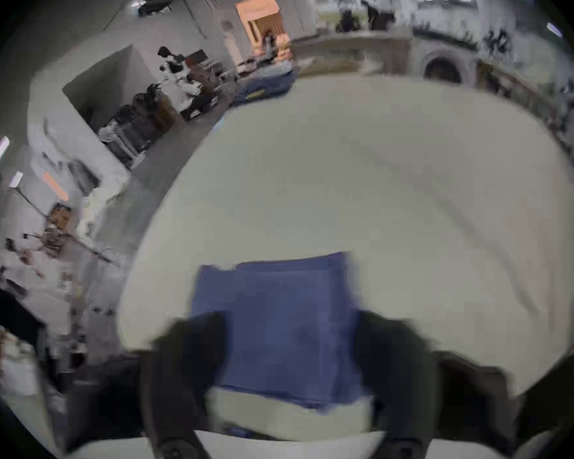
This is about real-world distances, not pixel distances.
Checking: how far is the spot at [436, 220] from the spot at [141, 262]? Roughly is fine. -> 597 mm
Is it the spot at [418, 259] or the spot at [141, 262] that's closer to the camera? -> The spot at [418, 259]
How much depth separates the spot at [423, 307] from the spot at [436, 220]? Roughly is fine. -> 49 mm
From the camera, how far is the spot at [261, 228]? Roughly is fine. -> 305 mm
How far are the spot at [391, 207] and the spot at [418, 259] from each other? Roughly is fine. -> 92 mm
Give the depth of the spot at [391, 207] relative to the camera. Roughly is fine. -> 264 mm
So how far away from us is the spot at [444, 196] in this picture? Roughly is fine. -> 245 mm
